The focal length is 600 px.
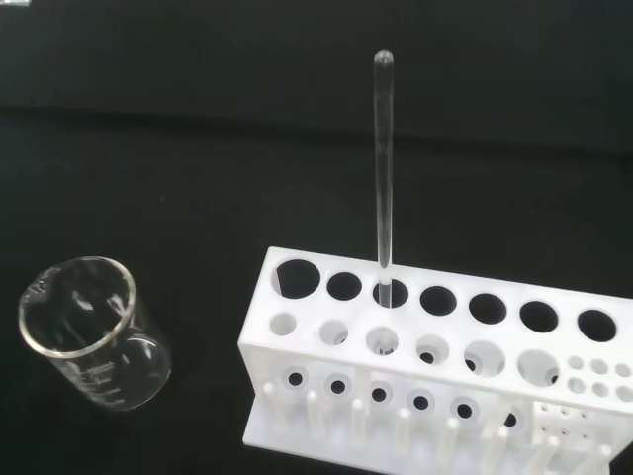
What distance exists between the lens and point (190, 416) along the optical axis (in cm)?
41.7

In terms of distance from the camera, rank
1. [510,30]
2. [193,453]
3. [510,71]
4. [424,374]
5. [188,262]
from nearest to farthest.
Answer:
[424,374]
[193,453]
[188,262]
[510,71]
[510,30]

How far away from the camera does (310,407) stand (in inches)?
13.85

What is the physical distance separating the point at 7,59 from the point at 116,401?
1.458ft

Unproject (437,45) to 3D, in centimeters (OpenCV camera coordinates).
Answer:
(12.5, -20.5, 64.4)

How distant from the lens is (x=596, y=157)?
540mm

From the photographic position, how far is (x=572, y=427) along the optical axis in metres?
0.38

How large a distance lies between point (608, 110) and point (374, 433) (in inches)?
15.23

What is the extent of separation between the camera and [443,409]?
1.319 ft

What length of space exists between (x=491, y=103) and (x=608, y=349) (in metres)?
0.32

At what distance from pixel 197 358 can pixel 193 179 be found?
0.582 feet

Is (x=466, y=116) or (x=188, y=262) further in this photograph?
(x=466, y=116)

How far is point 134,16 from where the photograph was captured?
698 millimetres

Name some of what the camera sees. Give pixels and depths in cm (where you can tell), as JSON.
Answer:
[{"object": "rack", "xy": [434, 366], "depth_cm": 33.4}, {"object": "rod", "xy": [384, 168]}]

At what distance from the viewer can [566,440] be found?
377mm

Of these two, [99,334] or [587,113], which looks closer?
[99,334]

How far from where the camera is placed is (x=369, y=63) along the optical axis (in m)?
0.63

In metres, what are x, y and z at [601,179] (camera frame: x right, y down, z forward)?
(0.243, -0.051, 0.525)
